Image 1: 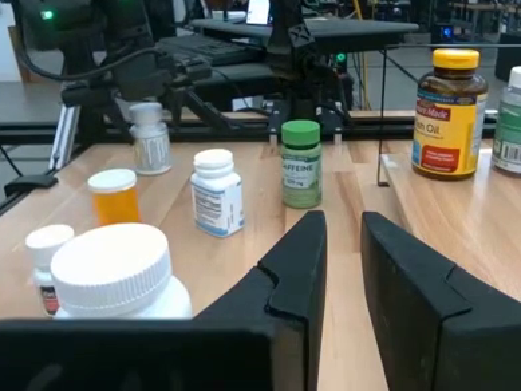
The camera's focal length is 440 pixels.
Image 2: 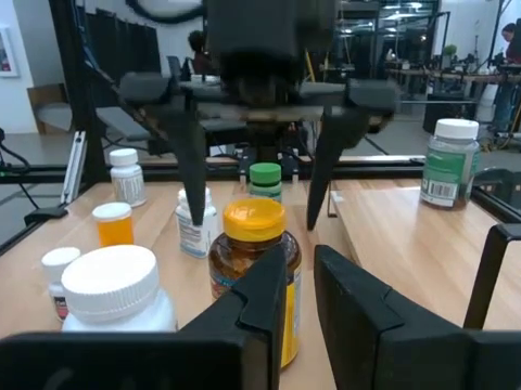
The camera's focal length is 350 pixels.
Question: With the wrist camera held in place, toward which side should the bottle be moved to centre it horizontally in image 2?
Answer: right

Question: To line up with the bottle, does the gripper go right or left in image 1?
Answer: right

